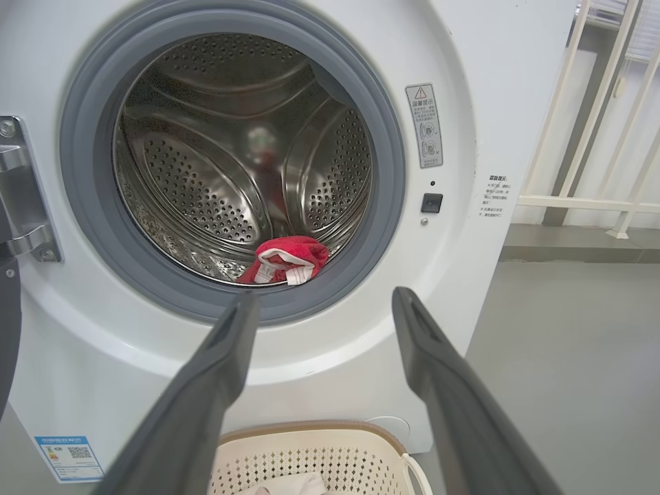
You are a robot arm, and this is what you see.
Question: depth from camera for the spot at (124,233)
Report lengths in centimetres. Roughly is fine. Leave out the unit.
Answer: 36

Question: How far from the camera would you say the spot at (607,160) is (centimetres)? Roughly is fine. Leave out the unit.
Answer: 148

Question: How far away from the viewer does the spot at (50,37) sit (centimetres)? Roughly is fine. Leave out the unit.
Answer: 26

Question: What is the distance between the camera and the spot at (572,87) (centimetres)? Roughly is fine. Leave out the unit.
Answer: 134

